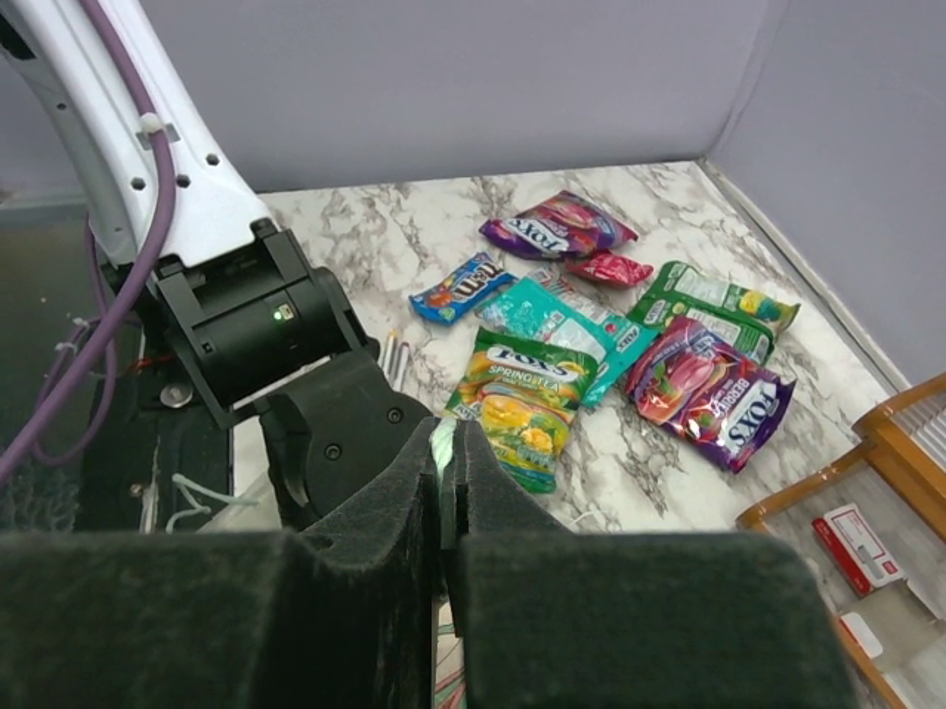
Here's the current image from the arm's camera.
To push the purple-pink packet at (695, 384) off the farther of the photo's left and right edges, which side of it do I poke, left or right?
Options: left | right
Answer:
right
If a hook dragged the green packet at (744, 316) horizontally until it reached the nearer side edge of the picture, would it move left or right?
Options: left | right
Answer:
right
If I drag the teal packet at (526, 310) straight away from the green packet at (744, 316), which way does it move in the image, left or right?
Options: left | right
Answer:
left
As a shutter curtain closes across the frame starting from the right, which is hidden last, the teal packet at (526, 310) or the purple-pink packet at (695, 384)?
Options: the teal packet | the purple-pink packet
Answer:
the teal packet
